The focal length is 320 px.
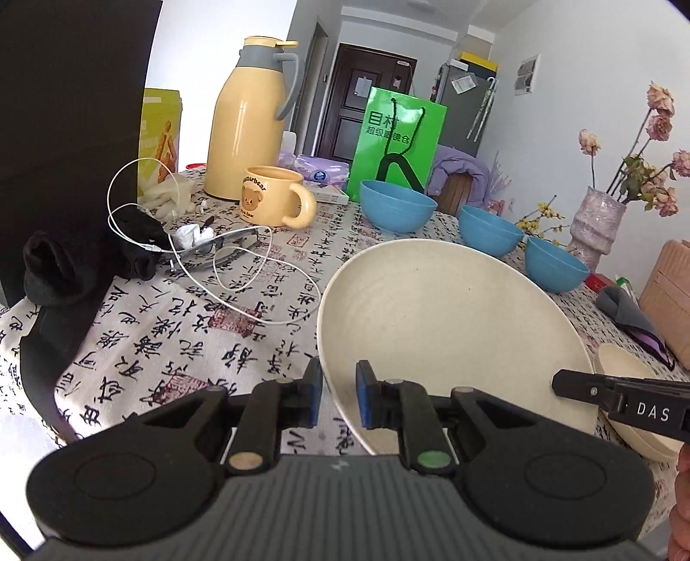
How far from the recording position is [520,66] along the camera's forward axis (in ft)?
6.063

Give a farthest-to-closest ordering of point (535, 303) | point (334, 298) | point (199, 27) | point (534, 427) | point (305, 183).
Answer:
point (199, 27) > point (305, 183) > point (535, 303) > point (334, 298) > point (534, 427)

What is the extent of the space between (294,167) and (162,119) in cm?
33.7

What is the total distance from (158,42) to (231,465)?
12.285 feet

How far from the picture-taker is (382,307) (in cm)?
21.5

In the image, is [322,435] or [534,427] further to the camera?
[322,435]

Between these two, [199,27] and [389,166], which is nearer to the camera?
[389,166]

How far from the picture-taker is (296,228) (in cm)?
47.1

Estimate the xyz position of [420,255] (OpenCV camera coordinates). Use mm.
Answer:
(58, -24, 234)

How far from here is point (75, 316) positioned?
0.207m

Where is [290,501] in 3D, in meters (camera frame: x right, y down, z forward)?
(-0.009, 0.038, 0.047)

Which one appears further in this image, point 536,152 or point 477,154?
point 477,154

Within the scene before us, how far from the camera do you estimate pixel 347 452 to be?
0.185 meters

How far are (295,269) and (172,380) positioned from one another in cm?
21.0

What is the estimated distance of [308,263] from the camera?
0.401m

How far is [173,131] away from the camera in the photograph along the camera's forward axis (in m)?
0.499

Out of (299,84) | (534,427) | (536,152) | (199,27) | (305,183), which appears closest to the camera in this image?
(534,427)

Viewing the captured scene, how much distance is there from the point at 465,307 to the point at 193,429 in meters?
0.212

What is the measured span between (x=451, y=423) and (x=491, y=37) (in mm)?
4284

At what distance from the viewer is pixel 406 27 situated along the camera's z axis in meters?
3.380

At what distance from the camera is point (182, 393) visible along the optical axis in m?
0.191

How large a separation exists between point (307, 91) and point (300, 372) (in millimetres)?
4280

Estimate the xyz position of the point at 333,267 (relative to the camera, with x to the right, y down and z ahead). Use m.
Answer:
(-0.010, -0.025, 0.402)
